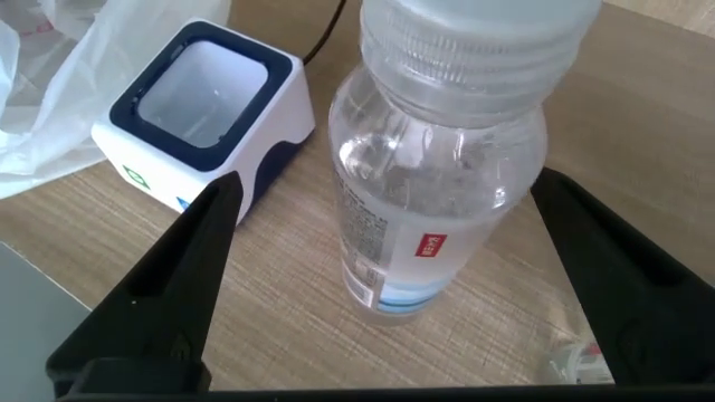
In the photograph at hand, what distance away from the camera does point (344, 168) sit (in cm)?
8.9

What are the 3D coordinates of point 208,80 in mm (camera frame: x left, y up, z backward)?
(93, 76, -229)

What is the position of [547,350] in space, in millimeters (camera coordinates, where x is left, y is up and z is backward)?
(-114, -89, -214)

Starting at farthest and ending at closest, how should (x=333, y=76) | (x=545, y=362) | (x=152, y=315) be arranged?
(x=333, y=76)
(x=545, y=362)
(x=152, y=315)

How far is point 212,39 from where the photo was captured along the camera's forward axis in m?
0.238

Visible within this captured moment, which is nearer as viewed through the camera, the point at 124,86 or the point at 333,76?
the point at 124,86

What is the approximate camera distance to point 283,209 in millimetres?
254

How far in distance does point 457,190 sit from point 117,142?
216mm

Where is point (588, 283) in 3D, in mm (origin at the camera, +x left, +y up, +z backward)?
(-59, -21, -92)

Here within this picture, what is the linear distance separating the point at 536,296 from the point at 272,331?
0.542ft

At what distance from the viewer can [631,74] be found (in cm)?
30.6

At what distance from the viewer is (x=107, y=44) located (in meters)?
0.211

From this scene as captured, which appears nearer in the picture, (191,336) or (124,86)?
(191,336)

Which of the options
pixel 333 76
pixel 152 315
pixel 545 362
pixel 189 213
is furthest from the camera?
pixel 333 76

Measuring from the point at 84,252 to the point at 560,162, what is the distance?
0.340 metres

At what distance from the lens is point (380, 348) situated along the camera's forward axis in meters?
0.215

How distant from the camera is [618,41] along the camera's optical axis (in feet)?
1.056

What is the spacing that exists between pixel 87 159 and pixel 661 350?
0.312 m

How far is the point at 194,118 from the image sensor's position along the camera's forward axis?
8.57 inches

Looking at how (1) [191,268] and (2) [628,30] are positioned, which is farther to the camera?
(2) [628,30]

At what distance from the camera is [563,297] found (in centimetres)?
22.7

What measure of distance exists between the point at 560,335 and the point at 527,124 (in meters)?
0.192

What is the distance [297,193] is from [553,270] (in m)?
0.178
